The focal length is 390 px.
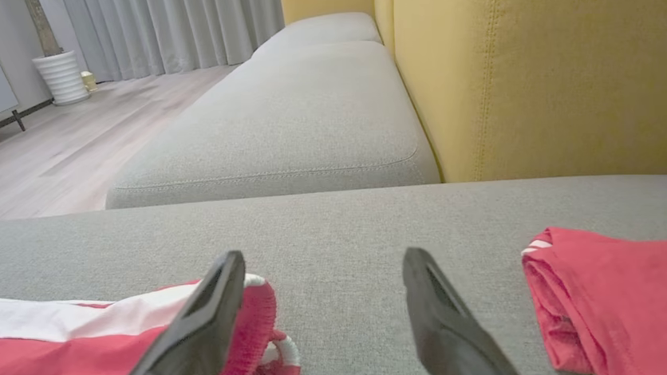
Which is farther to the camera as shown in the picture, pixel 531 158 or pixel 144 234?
pixel 531 158

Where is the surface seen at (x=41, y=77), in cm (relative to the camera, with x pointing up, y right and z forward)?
(88.7, -234.8, 312.6)

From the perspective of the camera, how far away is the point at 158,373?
2.61 inches

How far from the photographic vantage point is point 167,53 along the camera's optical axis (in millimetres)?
3761

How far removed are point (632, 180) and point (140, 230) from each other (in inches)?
20.24

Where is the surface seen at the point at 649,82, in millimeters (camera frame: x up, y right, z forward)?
(118, 355, 459)

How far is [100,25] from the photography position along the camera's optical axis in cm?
367.1

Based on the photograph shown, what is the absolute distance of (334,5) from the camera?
2.683 metres

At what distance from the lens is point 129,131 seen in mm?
2182

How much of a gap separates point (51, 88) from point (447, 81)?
3.554 metres

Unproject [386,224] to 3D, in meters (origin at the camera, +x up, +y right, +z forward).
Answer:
(-0.034, 0.047, 0.354)

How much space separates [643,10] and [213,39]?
374.6 cm

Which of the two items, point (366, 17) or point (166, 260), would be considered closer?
point (166, 260)

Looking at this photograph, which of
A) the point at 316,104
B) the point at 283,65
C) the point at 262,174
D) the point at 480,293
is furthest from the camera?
the point at 283,65

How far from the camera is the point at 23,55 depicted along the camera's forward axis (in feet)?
9.796

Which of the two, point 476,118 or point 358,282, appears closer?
point 358,282

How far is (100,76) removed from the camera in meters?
3.874

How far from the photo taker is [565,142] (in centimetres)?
49.6

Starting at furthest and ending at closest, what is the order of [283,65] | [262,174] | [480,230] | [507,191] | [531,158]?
[283,65]
[262,174]
[531,158]
[507,191]
[480,230]

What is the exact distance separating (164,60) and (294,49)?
2844 millimetres

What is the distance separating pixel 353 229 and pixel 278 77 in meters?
0.754

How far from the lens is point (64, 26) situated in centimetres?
352.0
